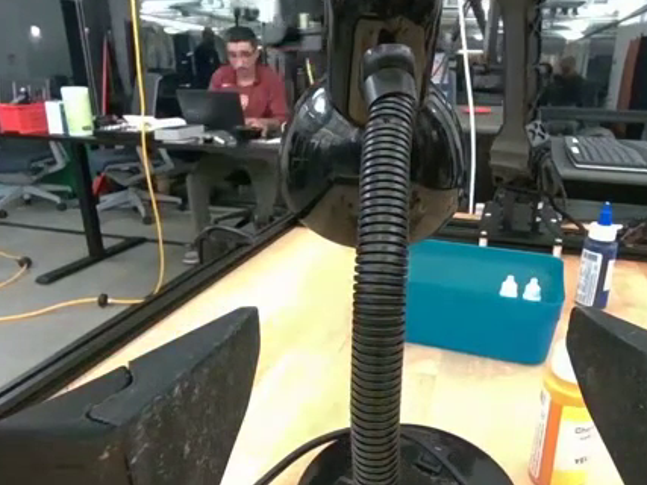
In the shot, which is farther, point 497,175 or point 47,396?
point 497,175

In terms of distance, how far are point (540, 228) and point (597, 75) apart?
9.260 feet

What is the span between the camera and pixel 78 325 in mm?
2275

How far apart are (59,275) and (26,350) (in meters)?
0.827

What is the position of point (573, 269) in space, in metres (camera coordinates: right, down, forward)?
(0.341, 0.036, 0.636)

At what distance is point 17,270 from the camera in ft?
9.459

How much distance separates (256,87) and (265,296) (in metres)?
2.177

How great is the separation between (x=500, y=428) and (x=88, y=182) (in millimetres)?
3029

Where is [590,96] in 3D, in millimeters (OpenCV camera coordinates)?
(1700, -934, 2963)

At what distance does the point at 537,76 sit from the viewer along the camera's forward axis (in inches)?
24.93

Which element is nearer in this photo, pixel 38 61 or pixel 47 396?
pixel 47 396

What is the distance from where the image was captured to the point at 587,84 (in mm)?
2954

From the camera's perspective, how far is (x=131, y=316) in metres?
0.493

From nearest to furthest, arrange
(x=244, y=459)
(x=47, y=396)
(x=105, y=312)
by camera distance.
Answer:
(x=244, y=459)
(x=47, y=396)
(x=105, y=312)

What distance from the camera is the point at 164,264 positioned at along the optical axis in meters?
2.955

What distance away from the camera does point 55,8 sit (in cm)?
385.5

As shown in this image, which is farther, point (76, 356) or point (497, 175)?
point (497, 175)

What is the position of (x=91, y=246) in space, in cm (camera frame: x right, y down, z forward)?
(-136.2, 2.4, 305.7)

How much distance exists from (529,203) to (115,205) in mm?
3517

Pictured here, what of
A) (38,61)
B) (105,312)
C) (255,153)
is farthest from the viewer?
(38,61)

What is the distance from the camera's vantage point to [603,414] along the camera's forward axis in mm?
88

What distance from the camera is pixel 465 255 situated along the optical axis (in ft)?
1.771

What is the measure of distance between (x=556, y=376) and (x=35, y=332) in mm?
2370
